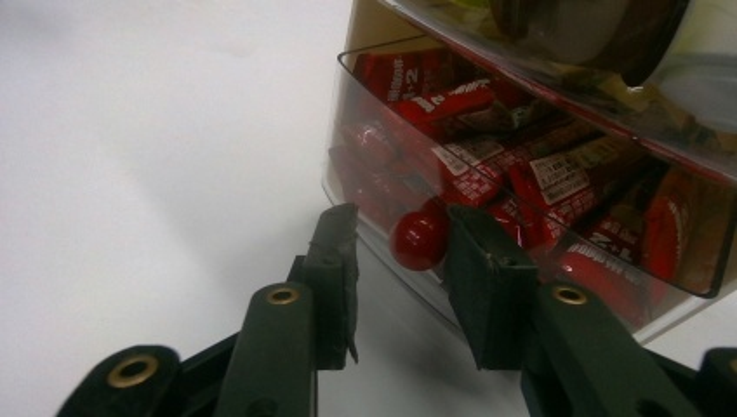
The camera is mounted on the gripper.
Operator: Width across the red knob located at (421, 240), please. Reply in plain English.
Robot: A gripper closing on the red knob located at (421, 240) needs an opening of about 1.3 cm.
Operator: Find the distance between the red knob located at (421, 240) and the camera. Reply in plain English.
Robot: The red knob located at (421, 240) appears at a camera distance of 8.9 cm.
